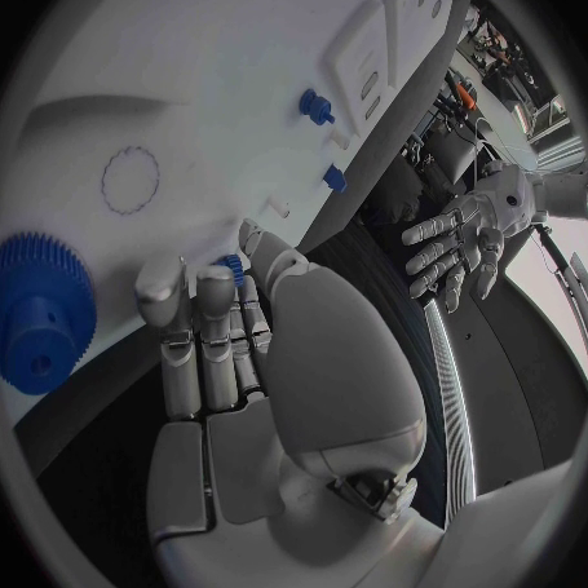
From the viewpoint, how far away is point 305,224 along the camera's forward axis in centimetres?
25.3

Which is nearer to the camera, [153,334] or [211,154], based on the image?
[211,154]

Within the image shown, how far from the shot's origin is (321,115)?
80mm

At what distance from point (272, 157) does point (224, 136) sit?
4.2cm

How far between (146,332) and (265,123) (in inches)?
5.60

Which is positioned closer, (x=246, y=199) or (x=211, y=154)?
(x=211, y=154)

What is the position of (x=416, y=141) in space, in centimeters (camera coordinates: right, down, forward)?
(92.9, -92.4, 92.0)

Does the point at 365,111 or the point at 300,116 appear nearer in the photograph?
the point at 300,116

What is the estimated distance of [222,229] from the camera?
111mm

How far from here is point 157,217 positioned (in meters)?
0.062

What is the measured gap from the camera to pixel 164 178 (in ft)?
0.176

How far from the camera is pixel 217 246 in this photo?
118 mm

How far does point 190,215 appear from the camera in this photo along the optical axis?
79mm

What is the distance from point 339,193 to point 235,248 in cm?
23.3

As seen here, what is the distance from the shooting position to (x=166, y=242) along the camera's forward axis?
0.246 ft

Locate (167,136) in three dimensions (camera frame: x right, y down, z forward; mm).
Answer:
(-47, -46, 43)
